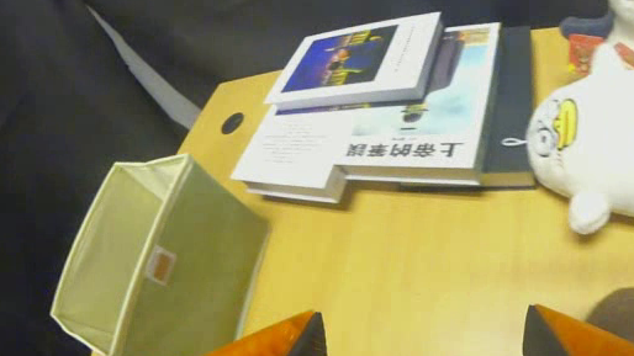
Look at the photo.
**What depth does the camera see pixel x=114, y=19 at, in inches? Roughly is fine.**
36 in

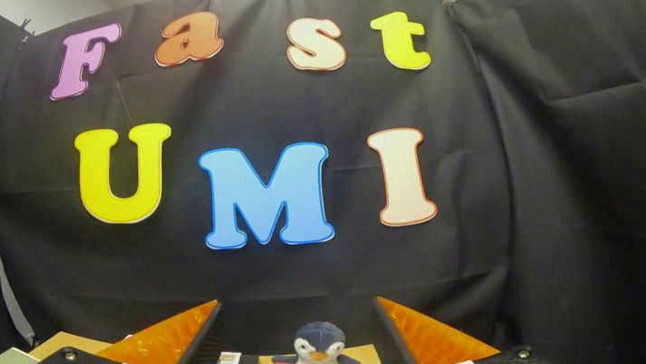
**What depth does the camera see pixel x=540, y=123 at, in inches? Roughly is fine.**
26 in

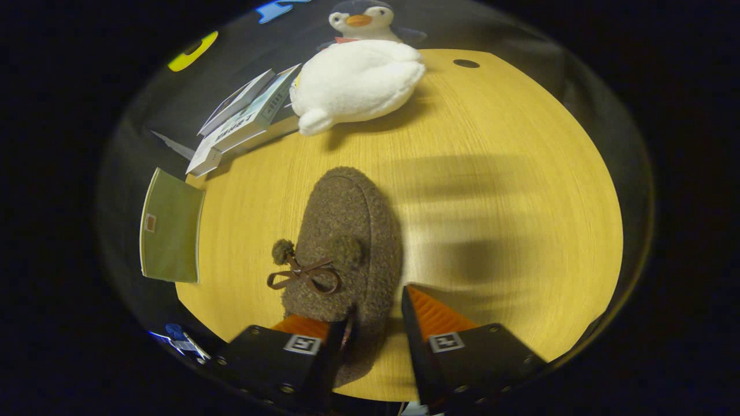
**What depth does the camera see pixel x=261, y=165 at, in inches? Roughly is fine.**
11 in

